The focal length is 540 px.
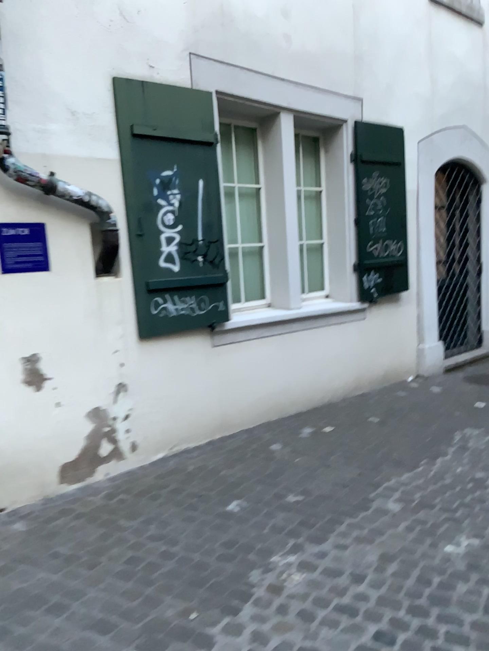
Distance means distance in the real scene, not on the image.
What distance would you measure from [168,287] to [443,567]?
235 cm

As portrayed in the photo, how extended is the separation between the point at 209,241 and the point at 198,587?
237cm

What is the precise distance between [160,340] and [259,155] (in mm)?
1949

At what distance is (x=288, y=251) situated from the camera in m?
4.66

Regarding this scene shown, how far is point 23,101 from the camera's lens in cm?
304

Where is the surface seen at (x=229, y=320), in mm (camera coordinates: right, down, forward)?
(-110, 16, 4211)

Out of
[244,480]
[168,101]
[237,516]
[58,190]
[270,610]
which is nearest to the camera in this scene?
[270,610]

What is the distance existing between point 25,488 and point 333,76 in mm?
4246

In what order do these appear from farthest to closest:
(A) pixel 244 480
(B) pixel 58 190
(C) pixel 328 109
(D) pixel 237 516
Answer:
1. (C) pixel 328 109
2. (A) pixel 244 480
3. (B) pixel 58 190
4. (D) pixel 237 516

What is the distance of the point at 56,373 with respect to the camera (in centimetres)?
323

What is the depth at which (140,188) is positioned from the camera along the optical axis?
3566 millimetres

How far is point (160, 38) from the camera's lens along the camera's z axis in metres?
3.66

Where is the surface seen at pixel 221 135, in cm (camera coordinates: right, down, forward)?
(-19, -156, 460)

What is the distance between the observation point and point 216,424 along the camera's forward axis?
415cm

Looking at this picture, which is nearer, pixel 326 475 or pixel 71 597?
pixel 71 597

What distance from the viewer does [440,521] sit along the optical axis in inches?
107

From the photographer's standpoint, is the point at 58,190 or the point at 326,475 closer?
the point at 58,190

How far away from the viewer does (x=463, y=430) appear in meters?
4.16

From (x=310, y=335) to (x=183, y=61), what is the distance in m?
2.47

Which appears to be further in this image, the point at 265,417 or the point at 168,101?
the point at 265,417

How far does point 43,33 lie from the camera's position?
3119mm

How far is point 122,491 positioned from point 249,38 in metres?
3.42

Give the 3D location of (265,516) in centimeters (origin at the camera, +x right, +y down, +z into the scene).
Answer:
(11, 104, 286)
